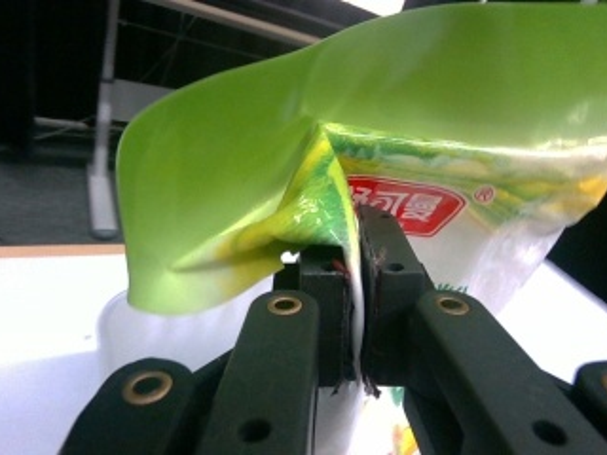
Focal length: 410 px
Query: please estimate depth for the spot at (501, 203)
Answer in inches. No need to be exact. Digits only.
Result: 5
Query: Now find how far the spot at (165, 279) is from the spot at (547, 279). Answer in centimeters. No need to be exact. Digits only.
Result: 59
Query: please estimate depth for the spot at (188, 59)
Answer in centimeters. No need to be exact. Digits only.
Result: 166
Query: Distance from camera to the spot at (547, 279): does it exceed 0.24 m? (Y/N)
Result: Y.
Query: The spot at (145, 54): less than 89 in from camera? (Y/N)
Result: Y.
